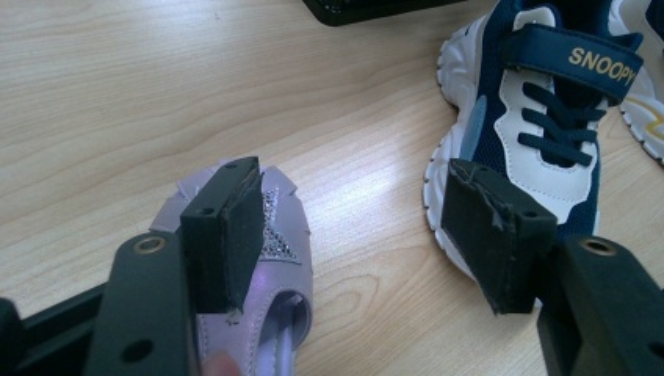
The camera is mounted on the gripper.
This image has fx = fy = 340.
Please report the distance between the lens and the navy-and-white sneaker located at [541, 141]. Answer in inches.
Approx. 6.6 inches
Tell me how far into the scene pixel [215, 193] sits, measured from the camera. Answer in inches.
Approx. 3.3 inches
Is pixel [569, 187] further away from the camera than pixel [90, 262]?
Yes
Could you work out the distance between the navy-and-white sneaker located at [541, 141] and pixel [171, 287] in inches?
Approx. 6.9 inches
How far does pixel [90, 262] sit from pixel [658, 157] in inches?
Approx. 16.2 inches
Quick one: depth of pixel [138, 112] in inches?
Approx. 7.5 inches
